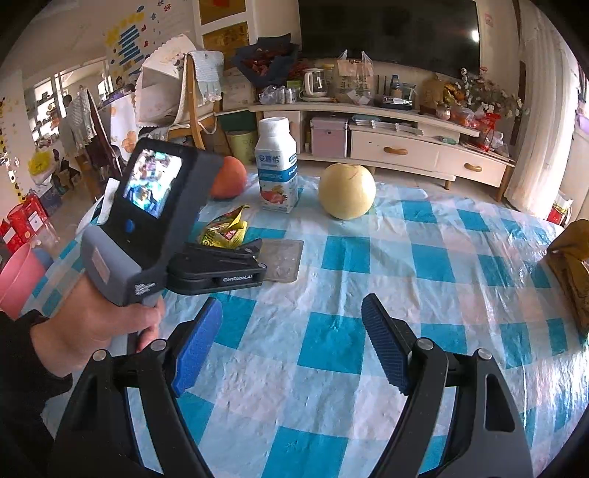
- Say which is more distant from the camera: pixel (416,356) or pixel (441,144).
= pixel (441,144)
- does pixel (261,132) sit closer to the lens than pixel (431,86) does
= Yes
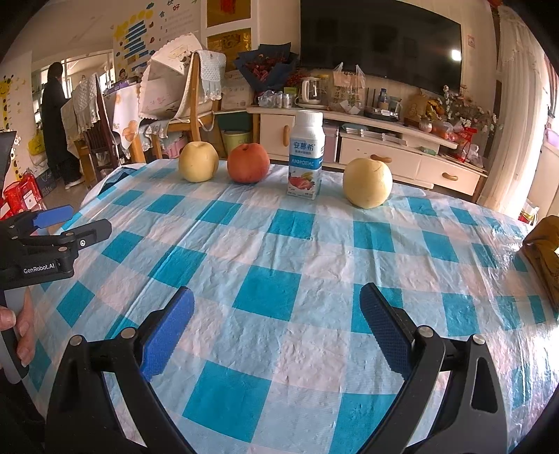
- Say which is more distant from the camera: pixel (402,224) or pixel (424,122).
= pixel (424,122)
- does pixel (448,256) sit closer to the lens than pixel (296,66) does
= Yes
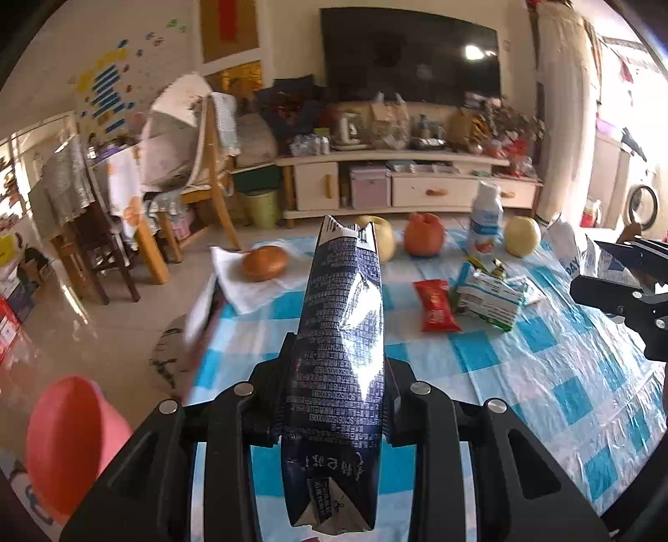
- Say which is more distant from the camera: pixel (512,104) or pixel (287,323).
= pixel (512,104)
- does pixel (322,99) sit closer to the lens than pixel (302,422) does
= No
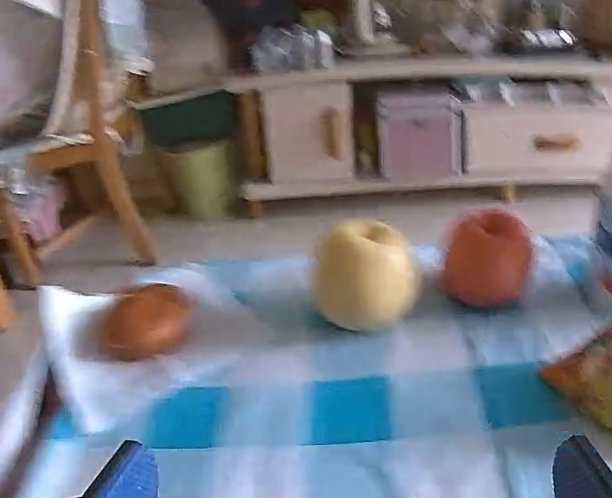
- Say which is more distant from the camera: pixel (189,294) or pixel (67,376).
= pixel (189,294)
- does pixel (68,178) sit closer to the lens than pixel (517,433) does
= No
